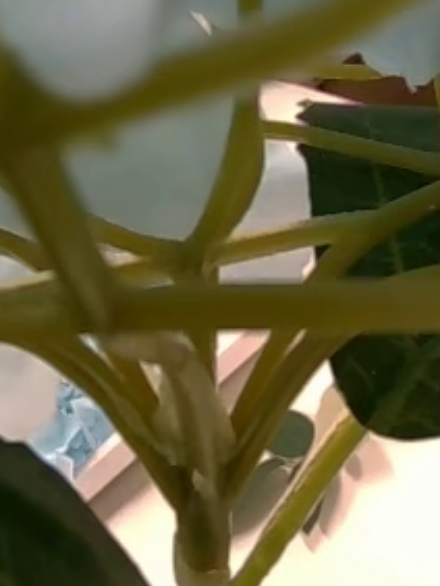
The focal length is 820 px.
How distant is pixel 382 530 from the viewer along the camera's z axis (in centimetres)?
45.3

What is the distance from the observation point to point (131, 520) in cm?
58.3

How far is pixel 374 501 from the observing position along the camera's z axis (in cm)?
46.9

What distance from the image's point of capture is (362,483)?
0.483 meters

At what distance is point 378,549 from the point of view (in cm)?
44.6

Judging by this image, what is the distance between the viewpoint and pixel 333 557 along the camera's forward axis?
45.9 centimetres
